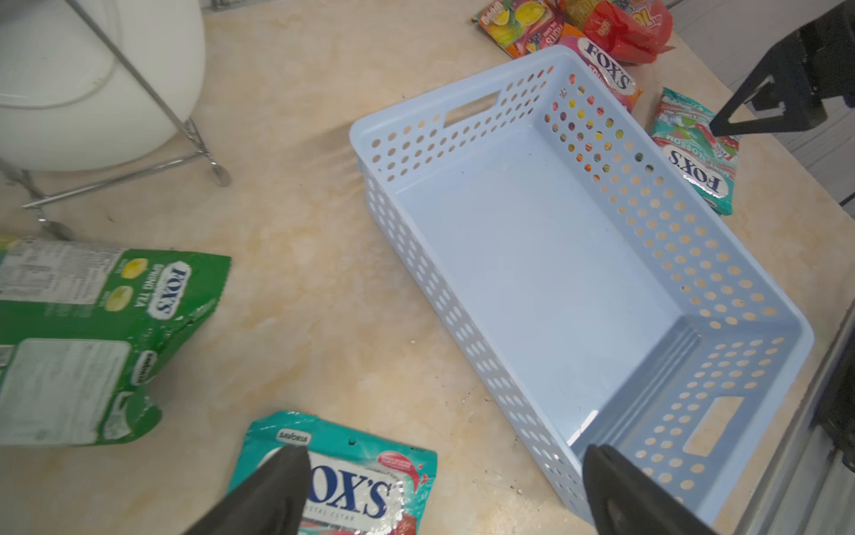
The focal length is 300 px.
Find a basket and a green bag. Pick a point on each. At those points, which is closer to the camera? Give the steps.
Basket: pixel (630, 337), depth ≈ 30.4 cm
Green bag: pixel (102, 309), depth ≈ 19.8 cm
Compare the depths: 19.8 < 30.4
Answer: green bag
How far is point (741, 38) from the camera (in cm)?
50.1
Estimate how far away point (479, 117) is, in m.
0.30
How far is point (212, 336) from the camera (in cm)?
22.3
